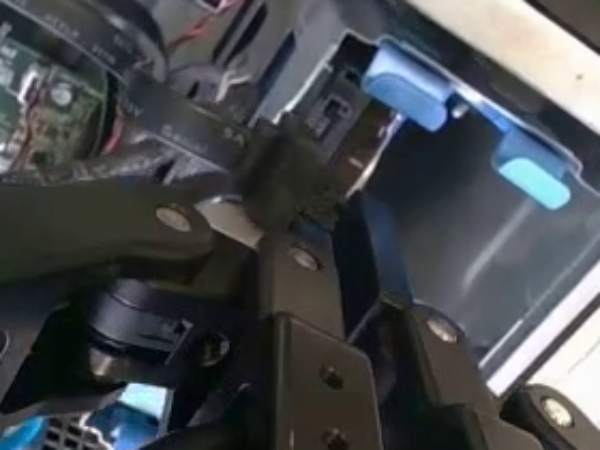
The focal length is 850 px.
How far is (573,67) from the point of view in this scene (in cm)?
14.7

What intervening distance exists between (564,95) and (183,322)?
0.082 m

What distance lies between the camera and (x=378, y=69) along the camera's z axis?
0.156m

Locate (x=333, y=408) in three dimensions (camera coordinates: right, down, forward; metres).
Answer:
(0.003, 0.019, 0.087)

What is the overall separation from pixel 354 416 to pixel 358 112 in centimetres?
8.8

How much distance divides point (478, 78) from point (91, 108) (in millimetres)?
174

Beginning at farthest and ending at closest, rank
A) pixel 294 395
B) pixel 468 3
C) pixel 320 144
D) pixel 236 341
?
pixel 320 144, pixel 468 3, pixel 236 341, pixel 294 395

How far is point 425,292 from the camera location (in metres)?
0.231

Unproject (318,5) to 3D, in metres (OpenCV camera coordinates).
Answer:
(0.004, -0.047, 0.182)

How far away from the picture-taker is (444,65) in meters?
0.160

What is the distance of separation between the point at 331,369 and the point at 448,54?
0.086 metres

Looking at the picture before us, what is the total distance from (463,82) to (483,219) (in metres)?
0.071

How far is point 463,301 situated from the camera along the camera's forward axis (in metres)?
0.215

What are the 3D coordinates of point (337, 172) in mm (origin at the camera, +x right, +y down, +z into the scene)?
(8, -10, 172)

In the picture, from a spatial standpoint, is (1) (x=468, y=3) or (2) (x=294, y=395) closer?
(2) (x=294, y=395)

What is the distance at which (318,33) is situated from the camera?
0.554 ft

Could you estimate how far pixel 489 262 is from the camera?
0.215 m

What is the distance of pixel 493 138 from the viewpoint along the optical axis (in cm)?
23.6

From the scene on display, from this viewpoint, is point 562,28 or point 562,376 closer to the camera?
point 562,28

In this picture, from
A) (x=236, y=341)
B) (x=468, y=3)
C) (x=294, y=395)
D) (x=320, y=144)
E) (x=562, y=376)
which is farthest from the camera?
(x=562, y=376)

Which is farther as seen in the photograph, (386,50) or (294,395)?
(386,50)

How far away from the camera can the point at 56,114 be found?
298 millimetres
